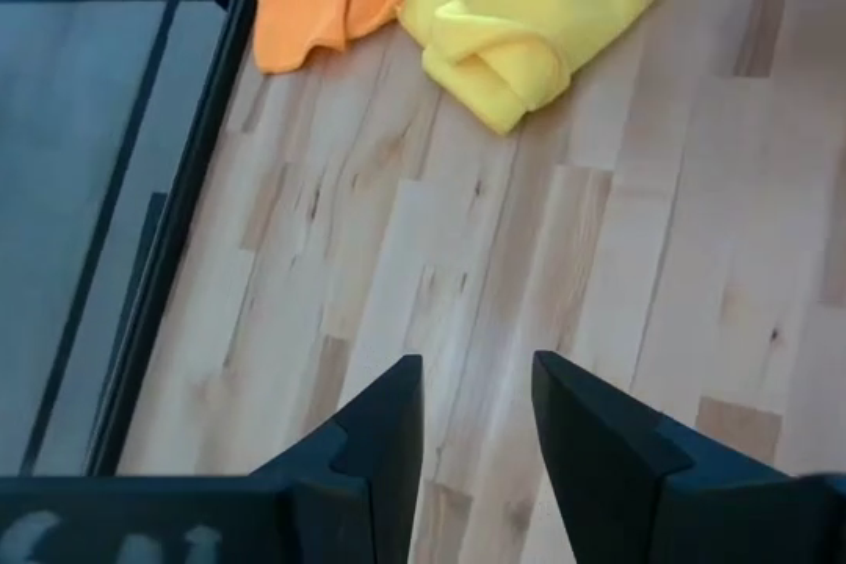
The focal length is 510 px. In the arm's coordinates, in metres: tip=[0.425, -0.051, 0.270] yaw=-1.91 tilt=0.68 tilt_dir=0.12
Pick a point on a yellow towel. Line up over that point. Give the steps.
Yellow towel: at (508, 47)
Where the gripper would land: (574, 404)
Gap right in the picture ≈ -0.026 m
Gap up in the picture ≈ 0.270 m
Picture right, in the arm's axes = (cos(yaw), sin(yaw)) = (cos(-1.91), sin(-1.91)) = (-0.333, -0.943)
Picture up, in the arm's axes = (-sin(yaw), cos(yaw)) = (0.943, -0.333)
Move = gap right × picture right + gap up × picture up = -0.026 × (-0.333, -0.943) + 0.270 × (0.943, -0.333) = (0.263, -0.065) m
New position = tip + move = (0.425, -0.051) + (0.263, -0.065) = (0.688, -0.116) m
Length of the move = √(0.263² + (-0.065)²) = 0.271 m
Lined up already (within 0.02 m)? 0.271 ≥ 0.02, so no
